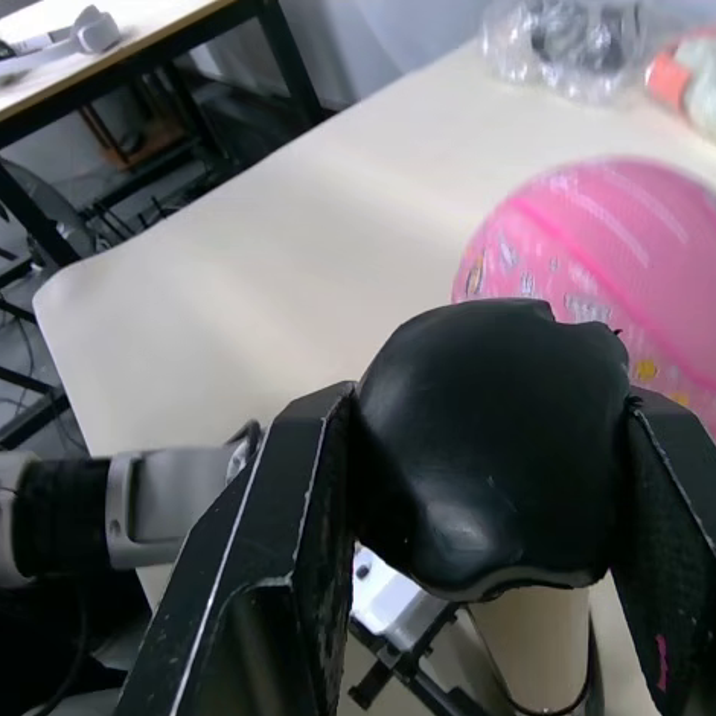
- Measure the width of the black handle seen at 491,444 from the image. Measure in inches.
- About 1.5 inches.
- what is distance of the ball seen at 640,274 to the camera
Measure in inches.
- Depth: 10.8 inches.
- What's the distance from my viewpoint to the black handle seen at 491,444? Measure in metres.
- It's about 0.075 metres away.
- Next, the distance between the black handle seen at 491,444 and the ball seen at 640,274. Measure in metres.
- ~0.227 metres
